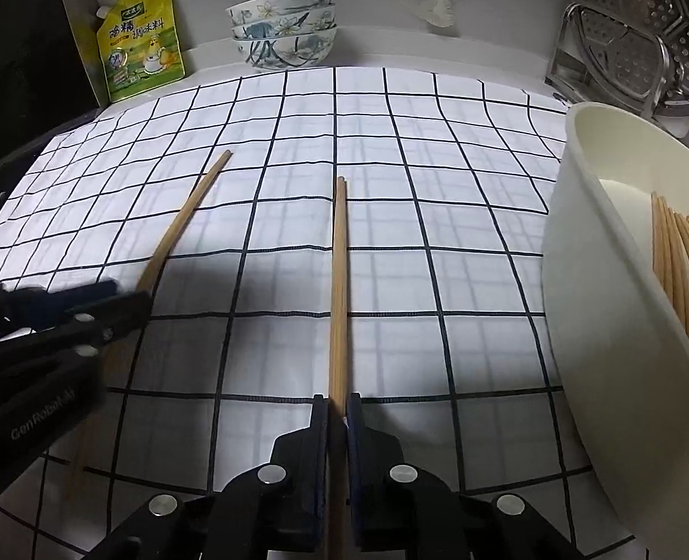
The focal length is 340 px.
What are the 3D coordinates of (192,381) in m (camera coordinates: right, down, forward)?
(-0.064, 0.042, 0.130)

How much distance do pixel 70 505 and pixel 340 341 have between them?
148mm

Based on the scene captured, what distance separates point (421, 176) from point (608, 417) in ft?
0.582

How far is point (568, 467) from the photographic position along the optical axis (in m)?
0.105

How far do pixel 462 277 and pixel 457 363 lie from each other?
0.154 feet

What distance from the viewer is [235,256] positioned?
0.173 meters

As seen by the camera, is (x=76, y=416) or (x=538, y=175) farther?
(x=538, y=175)

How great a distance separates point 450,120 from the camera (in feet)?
0.888

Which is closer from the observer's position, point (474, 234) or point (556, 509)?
point (556, 509)

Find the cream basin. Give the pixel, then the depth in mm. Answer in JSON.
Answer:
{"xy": [578, 294], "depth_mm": 102}

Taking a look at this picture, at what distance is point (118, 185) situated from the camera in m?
0.226

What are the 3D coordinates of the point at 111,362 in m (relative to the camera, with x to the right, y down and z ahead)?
(-0.112, 0.036, 0.134)

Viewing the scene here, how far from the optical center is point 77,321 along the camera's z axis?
96 mm

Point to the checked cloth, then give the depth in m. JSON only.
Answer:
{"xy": [444, 183], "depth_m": 0.212}

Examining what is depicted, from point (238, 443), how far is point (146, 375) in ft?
0.182

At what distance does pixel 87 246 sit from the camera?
0.185m

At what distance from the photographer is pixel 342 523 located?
9.7 cm

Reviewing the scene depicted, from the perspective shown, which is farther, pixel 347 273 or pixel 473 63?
pixel 473 63

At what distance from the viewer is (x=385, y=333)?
0.145 metres
